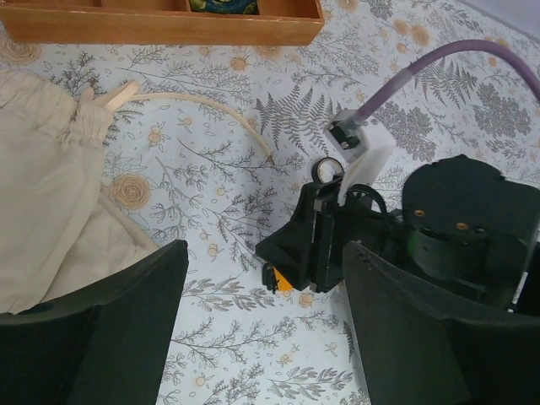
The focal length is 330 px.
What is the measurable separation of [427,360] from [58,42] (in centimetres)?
42.6

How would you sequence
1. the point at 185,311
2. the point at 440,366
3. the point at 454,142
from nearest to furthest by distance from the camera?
the point at 440,366 < the point at 185,311 < the point at 454,142

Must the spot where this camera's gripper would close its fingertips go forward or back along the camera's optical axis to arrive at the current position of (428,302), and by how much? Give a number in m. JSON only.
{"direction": "back", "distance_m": 0.069}

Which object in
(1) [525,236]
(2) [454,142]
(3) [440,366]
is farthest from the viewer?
(2) [454,142]

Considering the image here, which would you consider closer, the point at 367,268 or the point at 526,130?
the point at 367,268

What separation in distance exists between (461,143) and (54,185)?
573 millimetres

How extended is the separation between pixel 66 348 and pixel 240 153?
34.5 centimetres

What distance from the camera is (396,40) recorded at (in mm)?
527

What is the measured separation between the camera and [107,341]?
77 mm

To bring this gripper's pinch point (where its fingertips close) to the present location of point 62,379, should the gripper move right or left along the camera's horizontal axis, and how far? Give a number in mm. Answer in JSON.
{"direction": "left", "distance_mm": 37}

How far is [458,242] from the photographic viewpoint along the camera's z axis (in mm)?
170

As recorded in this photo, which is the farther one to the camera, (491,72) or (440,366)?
(491,72)

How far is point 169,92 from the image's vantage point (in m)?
0.376

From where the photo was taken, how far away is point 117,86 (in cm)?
35.6

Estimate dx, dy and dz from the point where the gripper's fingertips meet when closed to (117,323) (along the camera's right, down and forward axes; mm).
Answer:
(-35, 11, -67)

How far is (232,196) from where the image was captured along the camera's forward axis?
0.382 meters

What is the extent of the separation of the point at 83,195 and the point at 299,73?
0.310m

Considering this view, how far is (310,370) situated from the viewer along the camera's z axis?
0.379 metres

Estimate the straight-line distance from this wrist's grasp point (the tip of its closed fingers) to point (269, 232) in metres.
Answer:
0.241

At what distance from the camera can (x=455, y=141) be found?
1.754ft

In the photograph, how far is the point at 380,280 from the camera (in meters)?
0.101

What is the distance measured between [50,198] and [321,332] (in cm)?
31.6

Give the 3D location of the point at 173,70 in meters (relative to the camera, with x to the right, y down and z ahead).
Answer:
(-0.115, -0.160, 0.382)

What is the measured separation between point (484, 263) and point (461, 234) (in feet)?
0.100

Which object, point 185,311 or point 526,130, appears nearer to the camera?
point 185,311

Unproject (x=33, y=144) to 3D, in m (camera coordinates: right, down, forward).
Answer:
(-0.202, -0.053, 0.275)

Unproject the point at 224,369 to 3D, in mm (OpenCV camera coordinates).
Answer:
(-50, 172, 346)
